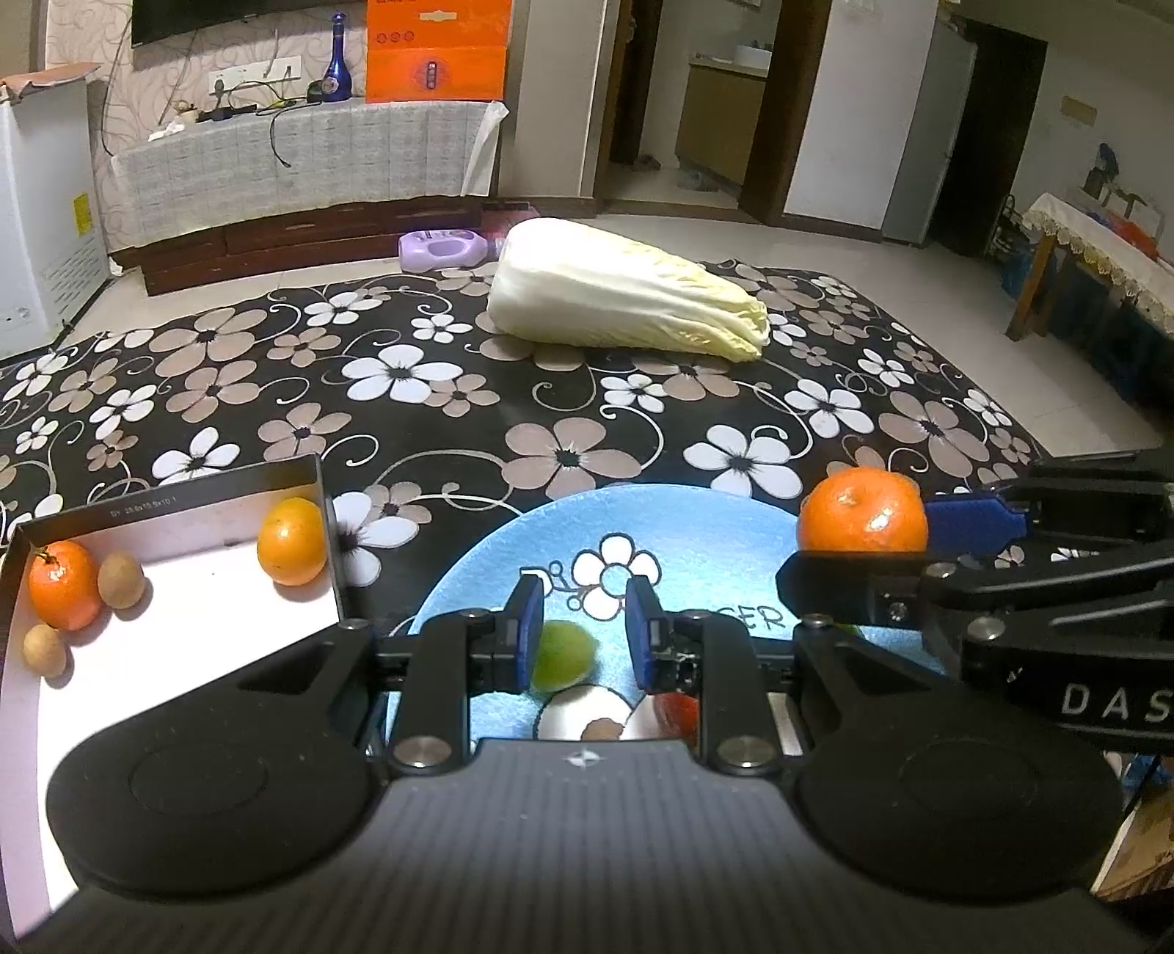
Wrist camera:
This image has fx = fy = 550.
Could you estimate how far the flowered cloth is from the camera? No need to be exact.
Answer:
31 cm.
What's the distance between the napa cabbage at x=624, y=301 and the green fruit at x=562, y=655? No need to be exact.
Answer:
24 cm.
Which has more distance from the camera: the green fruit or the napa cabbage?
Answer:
The napa cabbage.
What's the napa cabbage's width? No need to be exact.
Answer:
8 cm.
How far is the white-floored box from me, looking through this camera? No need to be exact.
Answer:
20 cm.
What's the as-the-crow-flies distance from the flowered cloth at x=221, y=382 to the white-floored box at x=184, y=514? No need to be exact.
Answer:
16 cm.
